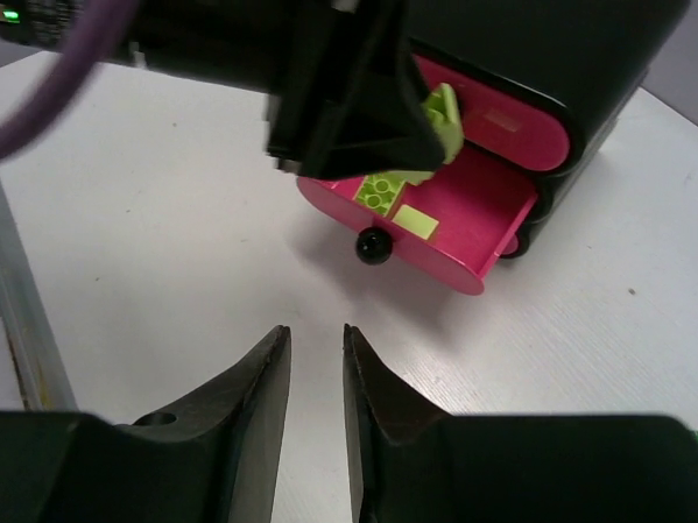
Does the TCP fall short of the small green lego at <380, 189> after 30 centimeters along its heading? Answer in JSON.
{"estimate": false}
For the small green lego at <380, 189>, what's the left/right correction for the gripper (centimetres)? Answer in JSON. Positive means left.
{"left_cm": -4.2}
